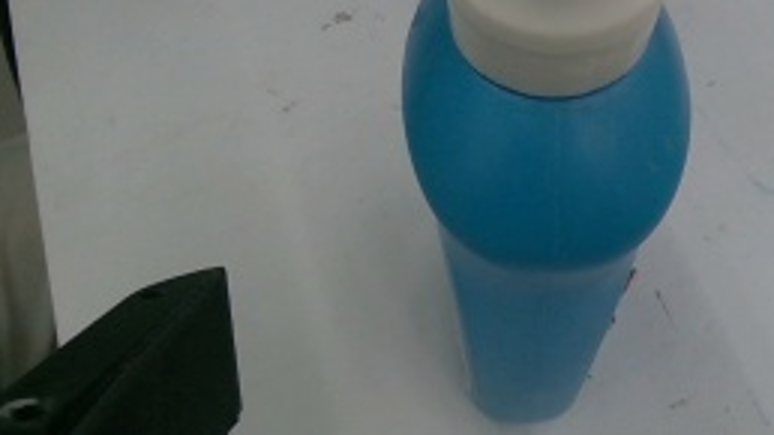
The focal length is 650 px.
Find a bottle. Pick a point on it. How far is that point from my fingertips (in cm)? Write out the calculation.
Where the fingertips would meet: at (521, 295), depth ≈ 11.2 cm
Bottle: at (547, 118), depth ≈ 9.9 cm
Ahead = object depth - fingertip depth = 9.9 - 11.2 = -1.3 cm
Right of the fingertips ≈ 0.3 cm
Down from the fingertips ≈ -2.8 cm
Distance = √(ahead² + right² + down²) = √((-1.3)² + 0.3² + (-2.8)²) = 3.1 cm
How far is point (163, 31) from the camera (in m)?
0.34
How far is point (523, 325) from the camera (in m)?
0.14
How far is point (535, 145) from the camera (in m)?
0.10
